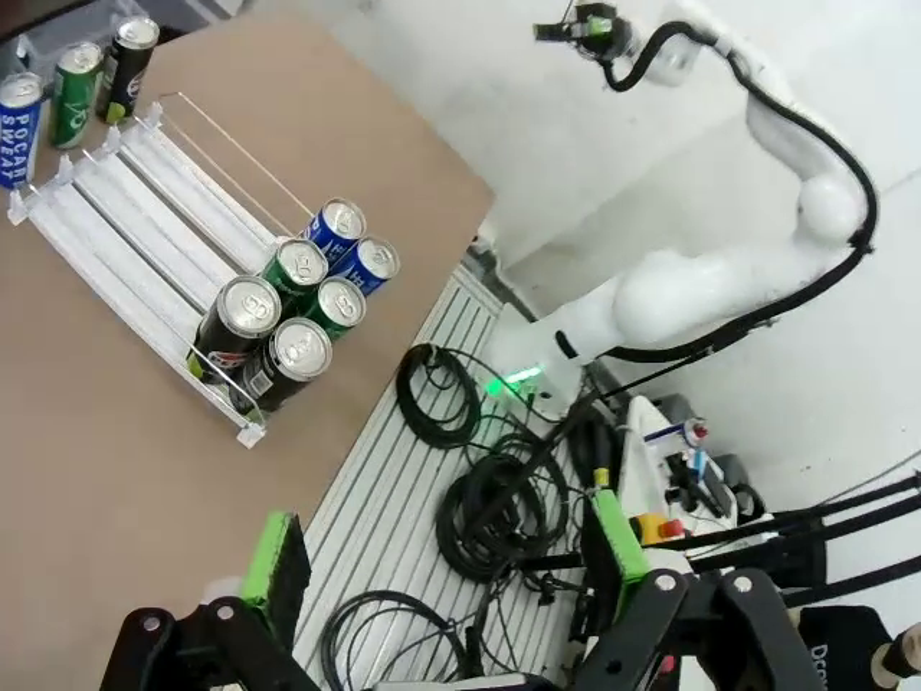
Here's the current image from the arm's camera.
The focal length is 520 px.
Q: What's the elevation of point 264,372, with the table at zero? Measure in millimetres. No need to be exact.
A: 118
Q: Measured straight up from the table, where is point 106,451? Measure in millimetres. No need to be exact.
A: 0
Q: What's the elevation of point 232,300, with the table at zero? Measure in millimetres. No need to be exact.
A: 145
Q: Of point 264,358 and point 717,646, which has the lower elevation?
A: point 264,358
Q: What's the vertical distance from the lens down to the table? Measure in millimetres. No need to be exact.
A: 523
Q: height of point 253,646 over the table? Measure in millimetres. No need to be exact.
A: 424
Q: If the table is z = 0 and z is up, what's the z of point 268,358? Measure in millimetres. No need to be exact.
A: 134
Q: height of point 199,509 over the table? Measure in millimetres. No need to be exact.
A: 0
